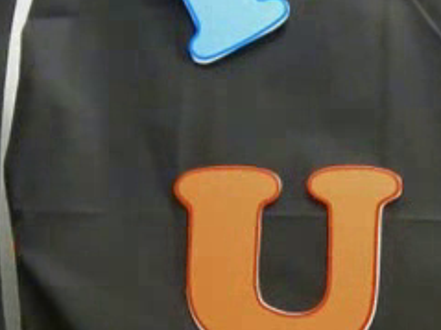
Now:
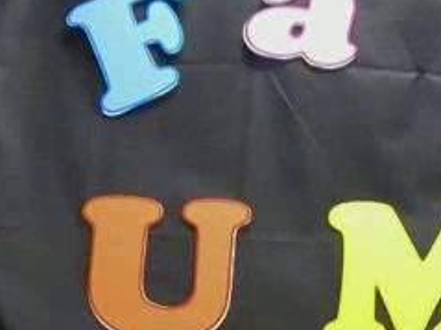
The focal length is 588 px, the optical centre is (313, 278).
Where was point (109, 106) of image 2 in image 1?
[201, 51]
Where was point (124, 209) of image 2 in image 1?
[230, 184]
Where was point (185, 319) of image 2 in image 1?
[317, 329]
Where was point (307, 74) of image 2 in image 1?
out of view
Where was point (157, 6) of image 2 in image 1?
out of view
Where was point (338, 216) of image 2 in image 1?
out of view
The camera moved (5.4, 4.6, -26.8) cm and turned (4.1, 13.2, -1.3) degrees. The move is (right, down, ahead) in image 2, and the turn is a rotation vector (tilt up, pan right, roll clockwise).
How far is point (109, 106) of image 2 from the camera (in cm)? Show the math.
Same point in image 1: (201, 51)
Lens distortion: too large to triangulate
Depth by eye ≈ 102.2 cm
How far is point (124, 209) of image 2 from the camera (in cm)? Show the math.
Same point in image 1: (230, 184)
Lens distortion: too large to triangulate
Depth by eye ≈ 102.2 cm
